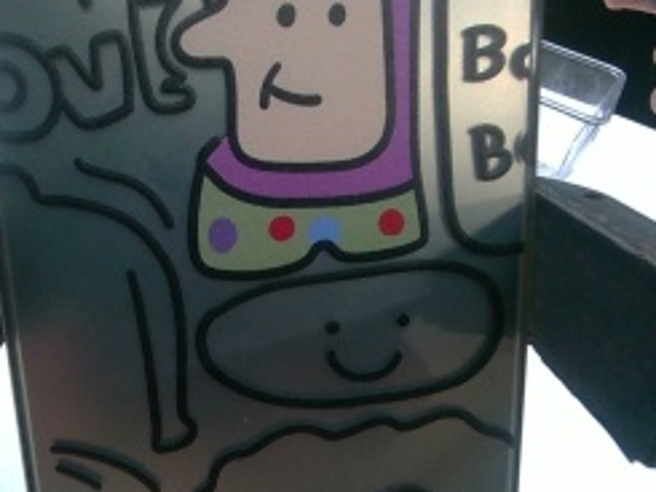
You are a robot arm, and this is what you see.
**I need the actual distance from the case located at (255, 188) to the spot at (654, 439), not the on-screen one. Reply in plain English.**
Measured in 3D, the distance from the case located at (255, 188) to the spot at (654, 439) is 58 mm.

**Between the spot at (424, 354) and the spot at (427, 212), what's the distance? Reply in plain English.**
The vector from the spot at (424, 354) to the spot at (427, 212) has a length of 20 mm.

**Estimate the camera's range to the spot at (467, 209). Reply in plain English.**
The depth of the spot at (467, 209) is 82 mm.

